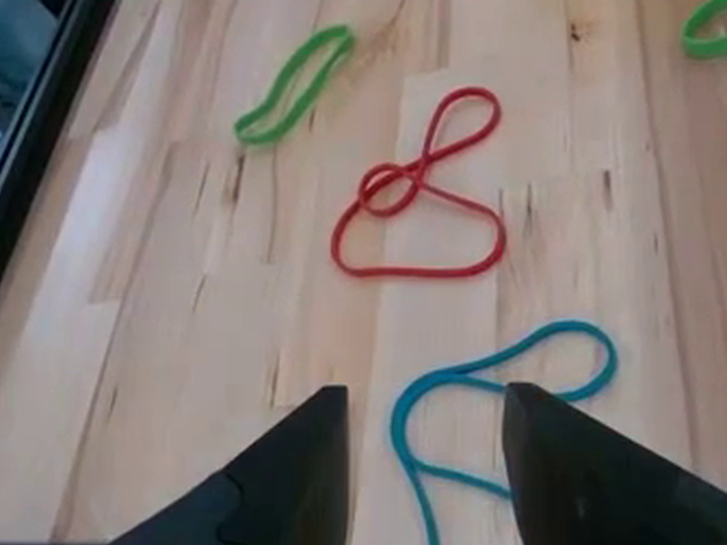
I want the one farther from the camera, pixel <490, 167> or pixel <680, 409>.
pixel <490, 167>

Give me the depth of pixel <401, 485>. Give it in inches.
8.5 inches

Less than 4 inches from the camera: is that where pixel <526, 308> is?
no

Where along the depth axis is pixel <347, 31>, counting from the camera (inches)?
13.4 inches

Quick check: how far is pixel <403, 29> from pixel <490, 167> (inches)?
4.0 inches

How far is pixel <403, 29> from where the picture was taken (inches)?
12.9 inches

